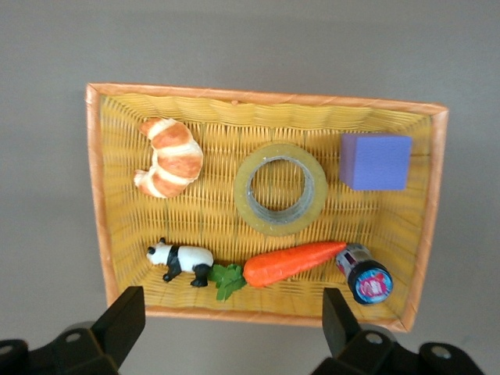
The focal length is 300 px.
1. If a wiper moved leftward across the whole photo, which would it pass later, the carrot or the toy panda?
The toy panda
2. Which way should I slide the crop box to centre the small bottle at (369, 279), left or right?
Right
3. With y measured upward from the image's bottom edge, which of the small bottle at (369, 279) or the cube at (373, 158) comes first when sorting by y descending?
The cube
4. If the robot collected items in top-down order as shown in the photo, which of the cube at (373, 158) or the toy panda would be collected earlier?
The cube
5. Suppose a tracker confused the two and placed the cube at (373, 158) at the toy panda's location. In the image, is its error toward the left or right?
Left
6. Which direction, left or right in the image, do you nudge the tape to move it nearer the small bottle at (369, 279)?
Right
